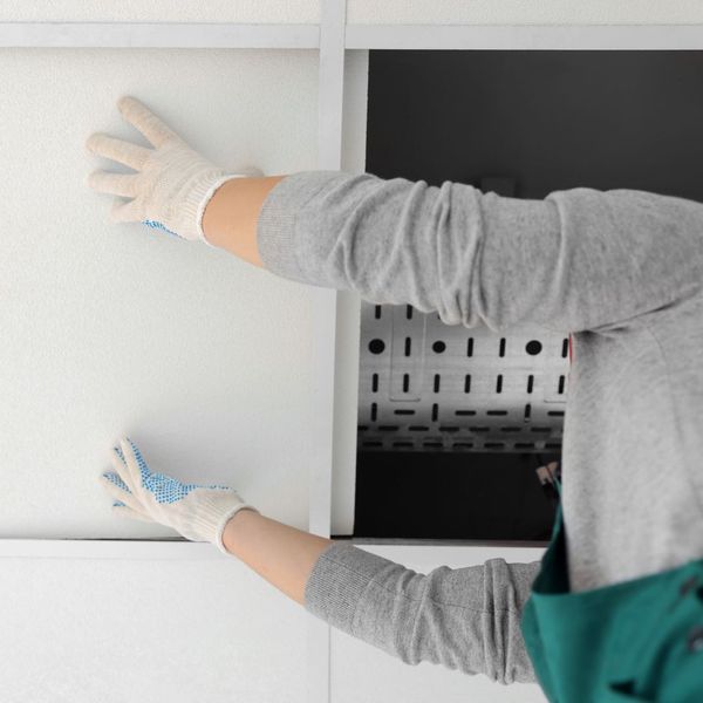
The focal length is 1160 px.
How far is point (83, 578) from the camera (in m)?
1.658
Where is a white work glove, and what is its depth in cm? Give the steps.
Location: (158, 175)
Endpoints: (97, 132), (212, 245)
Size in the image = √((212 − 97)² + (245 − 132)²) = 161 px
Actual size ≈ 19.5 cm
Depth = focal length × actual size / size in the image = 1160 × 19.5 / 161 = 140.5 cm
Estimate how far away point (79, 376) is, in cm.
158.3
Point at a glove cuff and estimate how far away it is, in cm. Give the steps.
Location: (203, 199)
Endpoints: (196, 238), (219, 171)
Size in the image = √((219 − 196)² + (238 − 171)²) = 71 px
Actual size ≈ 8.1 cm
Depth = focal length × actual size / size in the image = 1160 × 8.1 / 71 = 132.3 cm
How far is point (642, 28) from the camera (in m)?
1.424
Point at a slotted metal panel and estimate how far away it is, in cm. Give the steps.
Location: (458, 383)
Endpoints: (360, 372), (564, 397)
Size in the image = √((564 − 360)² + (397 − 372)²) = 206 px
Actual size ≈ 29.0 cm
Depth = focal length × actual size / size in the image = 1160 × 29.0 / 206 = 163.3 cm
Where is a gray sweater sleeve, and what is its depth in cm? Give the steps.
Location: (427, 609)
Endpoints: (307, 581), (520, 633)
Size in the image = √((520 − 307)² + (633 − 581)²) = 219 px
Actual size ≈ 25.2 cm
Depth = focal length × actual size / size in the image = 1160 × 25.2 / 219 = 133.5 cm
